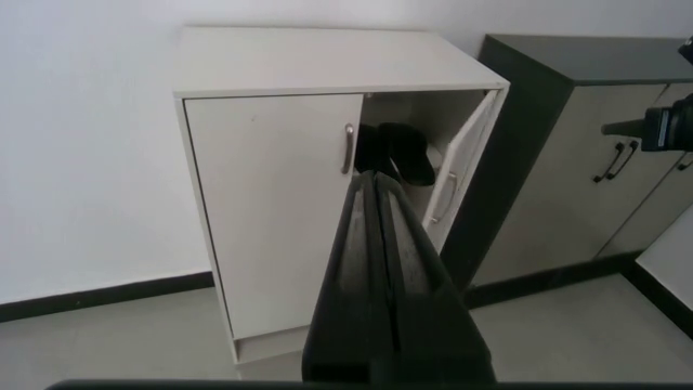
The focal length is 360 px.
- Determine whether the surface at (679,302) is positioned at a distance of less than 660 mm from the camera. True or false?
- false
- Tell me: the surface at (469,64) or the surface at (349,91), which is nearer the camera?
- the surface at (349,91)
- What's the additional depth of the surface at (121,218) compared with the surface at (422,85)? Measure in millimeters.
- 296 mm
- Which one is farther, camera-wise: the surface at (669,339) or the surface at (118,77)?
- the surface at (669,339)
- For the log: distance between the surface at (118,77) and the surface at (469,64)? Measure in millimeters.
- 579 mm
